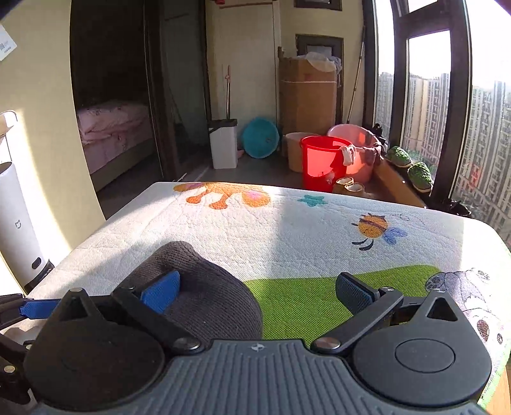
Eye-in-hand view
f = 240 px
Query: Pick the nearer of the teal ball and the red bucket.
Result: the red bucket
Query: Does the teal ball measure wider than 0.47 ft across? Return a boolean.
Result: true
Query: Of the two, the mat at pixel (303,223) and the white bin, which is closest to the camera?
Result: the mat
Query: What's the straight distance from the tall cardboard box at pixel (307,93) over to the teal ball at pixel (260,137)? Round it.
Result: about 2 ft
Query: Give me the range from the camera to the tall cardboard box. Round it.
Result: about 5 ft
